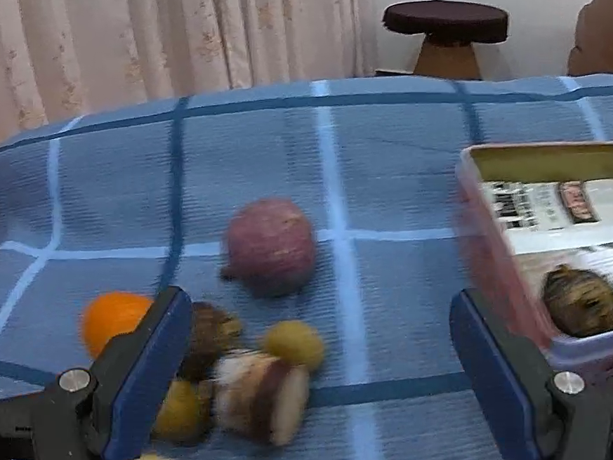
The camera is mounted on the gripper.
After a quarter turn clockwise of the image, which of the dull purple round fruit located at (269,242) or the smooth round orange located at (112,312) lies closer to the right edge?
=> The dull purple round fruit.
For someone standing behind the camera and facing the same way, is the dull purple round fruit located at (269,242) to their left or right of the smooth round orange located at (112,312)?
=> Right.
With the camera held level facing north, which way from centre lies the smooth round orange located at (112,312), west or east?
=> West.
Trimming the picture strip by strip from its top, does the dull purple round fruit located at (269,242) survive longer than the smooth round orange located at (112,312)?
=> No.
